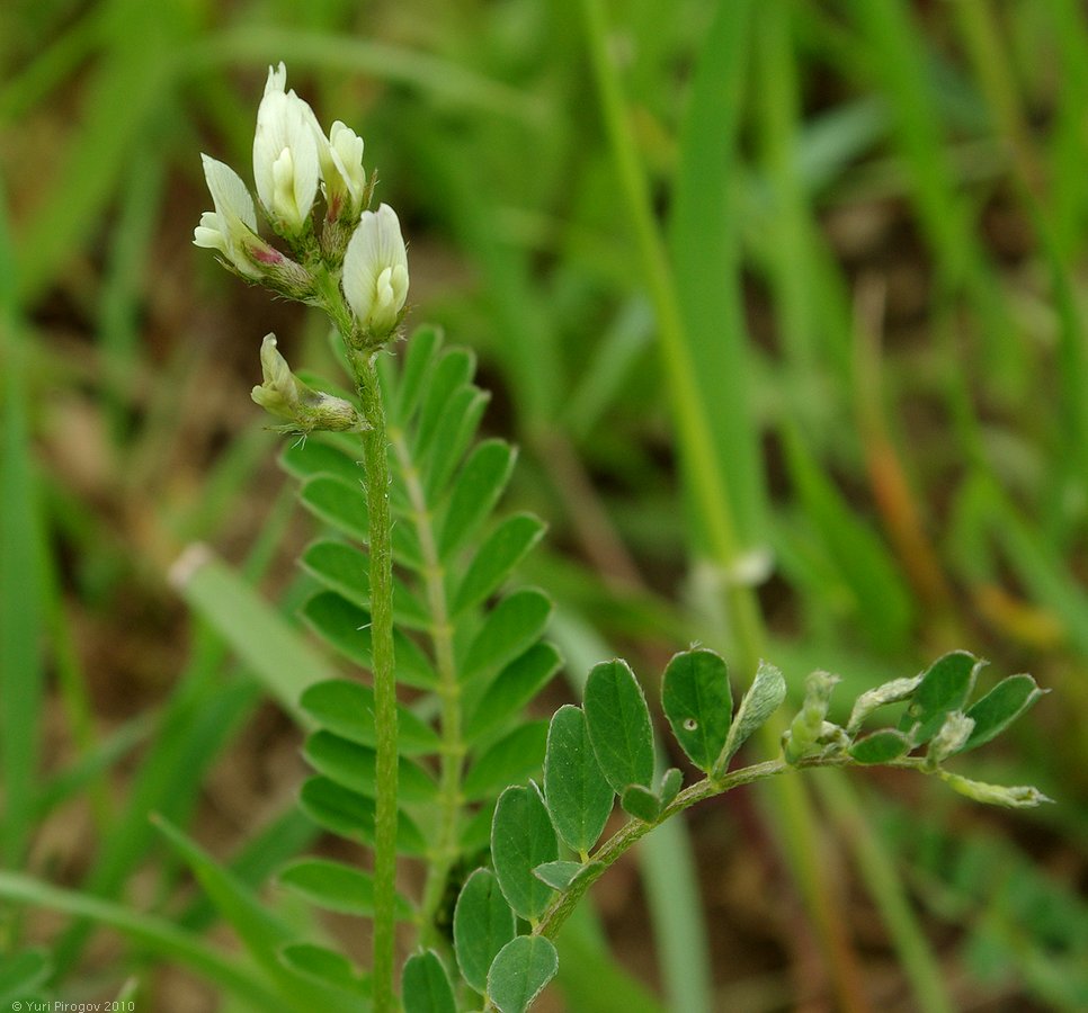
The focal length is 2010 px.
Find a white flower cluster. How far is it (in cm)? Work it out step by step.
Position in the image: (292, 214)
Endpoints: (258, 108), (393, 329)
Apparent size = √((393 - 258)² + (329 - 108)²) = 259 px
Physical size ≈ 2.0 cm
Depth = focal length · physical size / apparent size = 2010 · 2.0 / 259 = 15.5 cm
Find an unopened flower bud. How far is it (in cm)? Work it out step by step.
Position in the image: (285, 155)
Endpoints: (281, 63), (292, 236)
Apparent size = √((292 - 281)² + (236 - 63)²) = 173 px
Physical size ≈ 1.3 cm
Depth = focal length · physical size / apparent size = 2010 · 1.3 / 173 = 15.1 cm
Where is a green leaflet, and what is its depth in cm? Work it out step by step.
Position in the image: (574, 781)
Endpoints: (564, 706), (585, 853)
Apparent size = √((585 - 564)² + (853 - 706)²) = 148 px
Physical size ≈ 1.2 cm
Depth = focal length · physical size / apparent size = 2010 · 1.2 / 148 = 16.3 cm
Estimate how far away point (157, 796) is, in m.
0.248
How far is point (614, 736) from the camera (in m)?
0.167
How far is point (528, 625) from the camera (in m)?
0.191
